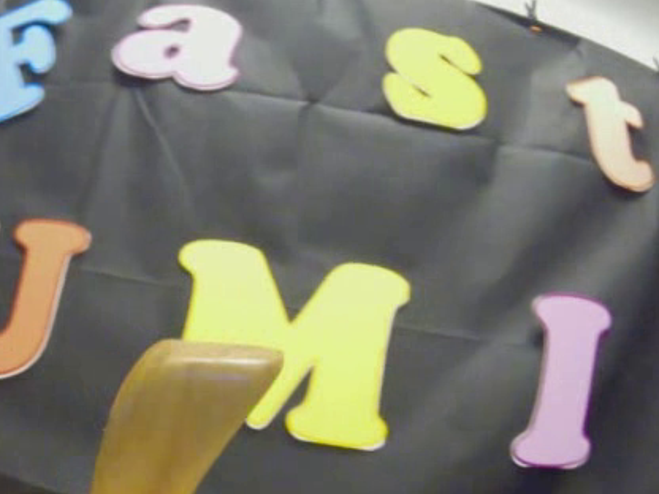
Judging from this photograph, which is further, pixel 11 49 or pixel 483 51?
pixel 483 51

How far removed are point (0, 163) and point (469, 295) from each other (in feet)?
2.824

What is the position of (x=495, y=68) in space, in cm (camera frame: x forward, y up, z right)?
(103.3, 44.3, 40.4)

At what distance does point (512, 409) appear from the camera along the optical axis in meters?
0.759

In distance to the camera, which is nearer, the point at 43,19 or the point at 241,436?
the point at 241,436

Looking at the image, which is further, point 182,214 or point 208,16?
point 208,16

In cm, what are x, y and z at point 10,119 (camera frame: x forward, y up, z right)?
(80.6, 30.4, -57.2)

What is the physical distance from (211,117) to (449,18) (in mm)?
642

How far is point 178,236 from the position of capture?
31.38 inches

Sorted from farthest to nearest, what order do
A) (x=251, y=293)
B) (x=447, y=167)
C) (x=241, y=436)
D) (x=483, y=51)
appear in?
(x=483, y=51)
(x=447, y=167)
(x=251, y=293)
(x=241, y=436)

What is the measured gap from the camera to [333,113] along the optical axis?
2.999 ft

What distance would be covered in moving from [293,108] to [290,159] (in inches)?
4.77

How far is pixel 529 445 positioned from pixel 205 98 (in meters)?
0.869

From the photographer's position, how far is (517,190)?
2.986 ft

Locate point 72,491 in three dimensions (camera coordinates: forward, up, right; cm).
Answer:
(61.8, -42.8, -37.0)

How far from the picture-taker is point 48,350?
0.693 metres

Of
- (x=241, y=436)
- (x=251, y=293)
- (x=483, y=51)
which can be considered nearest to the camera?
(x=241, y=436)

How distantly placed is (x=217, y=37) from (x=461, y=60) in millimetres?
510

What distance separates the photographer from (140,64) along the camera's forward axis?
0.885 m

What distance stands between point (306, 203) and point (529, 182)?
44.1 cm

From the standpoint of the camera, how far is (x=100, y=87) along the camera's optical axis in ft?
2.828

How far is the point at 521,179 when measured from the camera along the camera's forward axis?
0.919 metres

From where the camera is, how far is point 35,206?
30.15 inches
